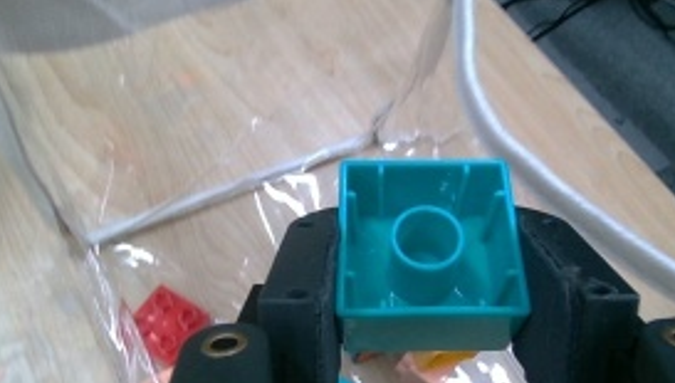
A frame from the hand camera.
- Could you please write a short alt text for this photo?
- A black gripper holds a teal toy brick above a clear plastic bag with more bricks in it, on a wooden table.
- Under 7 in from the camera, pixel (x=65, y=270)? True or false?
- false
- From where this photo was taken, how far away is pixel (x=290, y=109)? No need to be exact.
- 15 in, roughly.
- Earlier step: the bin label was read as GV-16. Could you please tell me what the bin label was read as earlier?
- The bin label was read as GV-16.
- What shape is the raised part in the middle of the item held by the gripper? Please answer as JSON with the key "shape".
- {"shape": "hollow cylinder"}
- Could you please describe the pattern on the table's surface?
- The table's surface has a light wood-grain pattern.
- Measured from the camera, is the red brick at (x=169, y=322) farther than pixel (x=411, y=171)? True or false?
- true
